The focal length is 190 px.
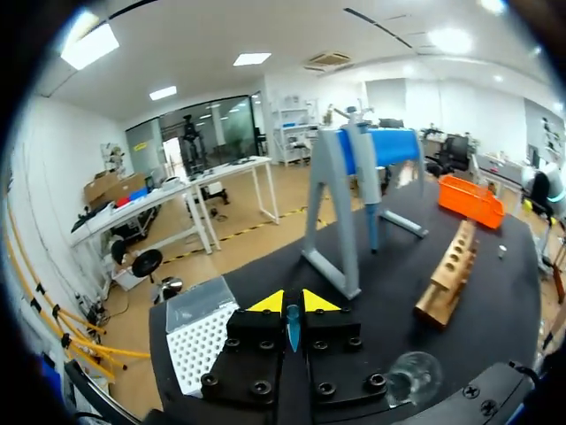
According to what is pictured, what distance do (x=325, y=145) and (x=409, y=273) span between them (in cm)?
30.5

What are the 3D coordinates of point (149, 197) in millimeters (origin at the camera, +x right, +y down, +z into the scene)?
(-1260, -213, 1299)

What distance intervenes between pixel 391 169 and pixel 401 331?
2793mm

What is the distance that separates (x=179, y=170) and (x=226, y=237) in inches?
160.03

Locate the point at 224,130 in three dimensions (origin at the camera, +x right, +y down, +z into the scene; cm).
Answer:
(-205.5, -274.3, 490.0)

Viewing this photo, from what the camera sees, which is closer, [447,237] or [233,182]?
[447,237]

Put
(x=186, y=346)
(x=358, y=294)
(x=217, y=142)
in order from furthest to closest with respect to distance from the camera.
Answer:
(x=217, y=142) → (x=358, y=294) → (x=186, y=346)

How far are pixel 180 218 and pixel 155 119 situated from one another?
3.64m

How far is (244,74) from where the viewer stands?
3.44 meters

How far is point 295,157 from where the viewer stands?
4563mm

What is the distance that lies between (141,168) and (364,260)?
5960 millimetres

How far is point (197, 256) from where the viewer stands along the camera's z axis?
177.0 cm

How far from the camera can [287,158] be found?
4485 millimetres

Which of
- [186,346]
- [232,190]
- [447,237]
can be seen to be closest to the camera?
[186,346]

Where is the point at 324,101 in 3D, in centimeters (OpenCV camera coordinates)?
(90.6, -347.3, 455.8)

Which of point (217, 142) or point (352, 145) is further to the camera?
point (217, 142)

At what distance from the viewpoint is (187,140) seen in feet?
7.82

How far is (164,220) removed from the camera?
2.74m

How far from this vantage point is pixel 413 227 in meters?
0.44

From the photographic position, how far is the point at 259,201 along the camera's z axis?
2376 millimetres

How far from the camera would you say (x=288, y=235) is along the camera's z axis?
6.284ft

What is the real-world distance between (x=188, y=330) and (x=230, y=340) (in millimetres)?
211
